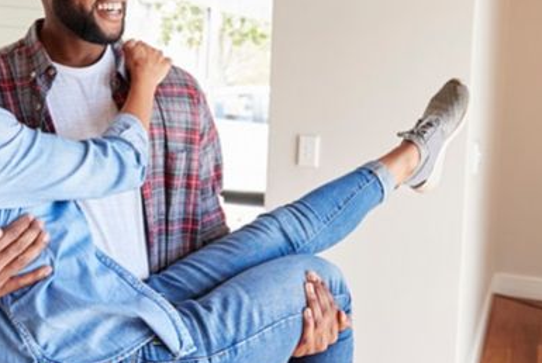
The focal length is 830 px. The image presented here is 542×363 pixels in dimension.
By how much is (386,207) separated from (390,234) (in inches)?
4.0

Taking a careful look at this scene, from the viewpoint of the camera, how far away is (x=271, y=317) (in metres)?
1.24

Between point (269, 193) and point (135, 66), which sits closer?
point (135, 66)

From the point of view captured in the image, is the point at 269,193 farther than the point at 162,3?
No

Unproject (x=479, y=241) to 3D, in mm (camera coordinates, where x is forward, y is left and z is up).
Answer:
(4045, -948, -273)

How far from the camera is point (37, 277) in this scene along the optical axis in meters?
1.09

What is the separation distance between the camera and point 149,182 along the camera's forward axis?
4.56 ft

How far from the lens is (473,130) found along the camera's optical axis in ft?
10.7

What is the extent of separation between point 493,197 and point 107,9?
402cm

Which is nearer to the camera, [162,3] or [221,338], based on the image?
[221,338]

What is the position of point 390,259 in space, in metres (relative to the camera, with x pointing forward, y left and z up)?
(3.14, -0.43, -0.28)

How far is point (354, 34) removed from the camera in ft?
10.1

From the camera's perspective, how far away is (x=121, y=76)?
4.66ft

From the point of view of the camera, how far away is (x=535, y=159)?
5430 millimetres

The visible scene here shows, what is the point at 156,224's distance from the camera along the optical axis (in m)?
1.41

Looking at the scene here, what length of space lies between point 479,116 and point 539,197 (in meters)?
2.24

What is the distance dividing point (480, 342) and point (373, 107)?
1.76 meters

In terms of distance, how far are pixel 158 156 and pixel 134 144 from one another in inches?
8.3

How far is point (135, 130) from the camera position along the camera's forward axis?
4.00 feet

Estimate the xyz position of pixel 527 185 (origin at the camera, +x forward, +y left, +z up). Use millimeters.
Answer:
(5474, -1571, -16)

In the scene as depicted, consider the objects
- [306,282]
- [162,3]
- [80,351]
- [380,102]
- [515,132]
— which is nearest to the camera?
[80,351]

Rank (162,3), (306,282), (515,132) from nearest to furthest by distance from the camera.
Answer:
(306,282)
(162,3)
(515,132)

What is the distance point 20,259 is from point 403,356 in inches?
91.6
